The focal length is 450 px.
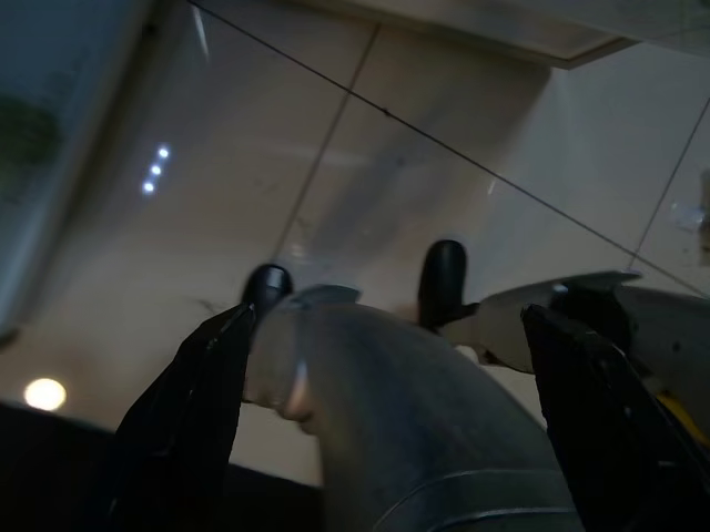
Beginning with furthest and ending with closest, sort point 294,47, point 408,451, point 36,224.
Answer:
point 294,47 > point 36,224 > point 408,451

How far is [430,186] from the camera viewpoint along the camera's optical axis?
2.110ft

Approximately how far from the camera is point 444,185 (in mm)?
646

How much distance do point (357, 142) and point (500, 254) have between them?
27.5cm

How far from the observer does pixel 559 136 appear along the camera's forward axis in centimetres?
66.9

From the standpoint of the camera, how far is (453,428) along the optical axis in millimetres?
141

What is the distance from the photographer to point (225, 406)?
0.296 feet

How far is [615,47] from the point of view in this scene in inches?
20.11

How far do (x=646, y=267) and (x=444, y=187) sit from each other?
38.9 centimetres

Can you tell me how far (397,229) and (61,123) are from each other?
41.5 cm

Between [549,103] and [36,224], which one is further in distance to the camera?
[549,103]

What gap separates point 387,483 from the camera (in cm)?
13.0

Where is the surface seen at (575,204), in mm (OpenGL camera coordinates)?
(343, 97, -691)

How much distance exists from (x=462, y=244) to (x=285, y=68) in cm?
34.8

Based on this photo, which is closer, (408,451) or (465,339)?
(408,451)

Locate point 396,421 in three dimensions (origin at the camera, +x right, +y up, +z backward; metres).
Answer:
(0.014, -0.052, -0.148)

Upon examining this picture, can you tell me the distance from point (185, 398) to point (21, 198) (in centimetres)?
41.9

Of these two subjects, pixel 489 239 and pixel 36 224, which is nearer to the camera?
pixel 36 224

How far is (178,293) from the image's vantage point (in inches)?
23.34

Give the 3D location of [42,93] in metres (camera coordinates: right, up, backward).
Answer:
(-0.271, 0.150, -0.380)

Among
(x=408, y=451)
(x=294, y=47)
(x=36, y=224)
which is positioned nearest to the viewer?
(x=408, y=451)

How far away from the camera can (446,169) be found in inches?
25.34

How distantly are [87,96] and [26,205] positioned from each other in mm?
113
